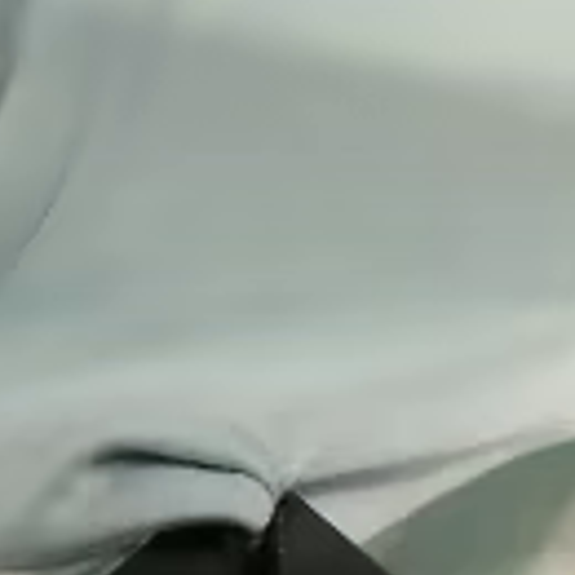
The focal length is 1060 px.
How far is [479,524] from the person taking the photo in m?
0.439

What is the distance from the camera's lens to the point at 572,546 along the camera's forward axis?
0.484 metres

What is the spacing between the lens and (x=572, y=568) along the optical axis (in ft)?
1.593

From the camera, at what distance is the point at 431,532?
16.59 inches
